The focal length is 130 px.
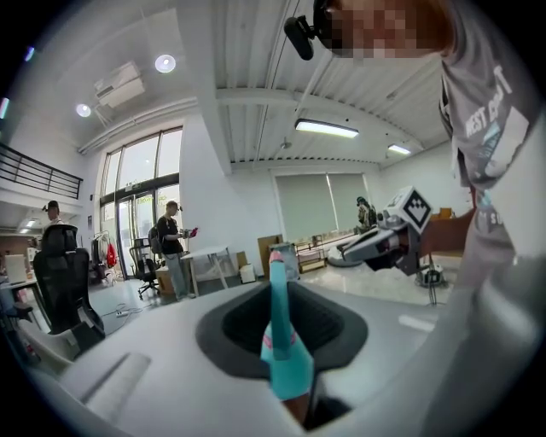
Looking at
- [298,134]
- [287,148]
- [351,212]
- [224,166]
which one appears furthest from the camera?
[351,212]

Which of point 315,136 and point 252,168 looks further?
point 252,168

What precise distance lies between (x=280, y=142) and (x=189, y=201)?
2488mm

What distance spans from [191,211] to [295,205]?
2.658m

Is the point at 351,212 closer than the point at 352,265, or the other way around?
the point at 352,265

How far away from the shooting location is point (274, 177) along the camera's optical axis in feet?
10.914

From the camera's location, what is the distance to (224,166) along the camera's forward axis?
2.584 metres

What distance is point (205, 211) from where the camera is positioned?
282.2 cm

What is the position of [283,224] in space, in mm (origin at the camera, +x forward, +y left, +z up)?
(3290, -181, -138)

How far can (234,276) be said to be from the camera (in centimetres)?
265.4

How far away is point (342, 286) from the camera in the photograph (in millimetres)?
1958

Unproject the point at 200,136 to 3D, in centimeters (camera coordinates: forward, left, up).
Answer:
(287.2, 209.6, 226.6)

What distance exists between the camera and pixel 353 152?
341.8cm

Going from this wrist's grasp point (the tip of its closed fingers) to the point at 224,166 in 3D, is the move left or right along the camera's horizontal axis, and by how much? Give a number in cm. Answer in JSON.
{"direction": "left", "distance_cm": 115.2}

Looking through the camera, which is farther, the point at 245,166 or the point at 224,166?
the point at 245,166

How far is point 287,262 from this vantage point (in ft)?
8.669

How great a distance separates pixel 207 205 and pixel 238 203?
74.1 centimetres

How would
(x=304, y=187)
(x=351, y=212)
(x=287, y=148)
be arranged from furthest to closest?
(x=351, y=212) → (x=304, y=187) → (x=287, y=148)

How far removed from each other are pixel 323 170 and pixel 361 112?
2282 millimetres

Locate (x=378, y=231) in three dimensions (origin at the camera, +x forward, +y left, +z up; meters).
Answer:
(0.239, -0.223, -0.029)

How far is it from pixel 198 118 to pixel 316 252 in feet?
16.835

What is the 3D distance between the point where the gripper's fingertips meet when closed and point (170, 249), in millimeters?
2234

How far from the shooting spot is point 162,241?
1538mm

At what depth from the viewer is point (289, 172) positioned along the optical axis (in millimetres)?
3513

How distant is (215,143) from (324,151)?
2789 millimetres

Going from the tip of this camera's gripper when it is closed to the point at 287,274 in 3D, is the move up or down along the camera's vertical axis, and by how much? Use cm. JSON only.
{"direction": "down", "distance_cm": 114.0}

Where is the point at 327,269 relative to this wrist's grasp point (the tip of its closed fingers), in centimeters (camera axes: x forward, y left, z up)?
(276.6, -120.9, -116.8)
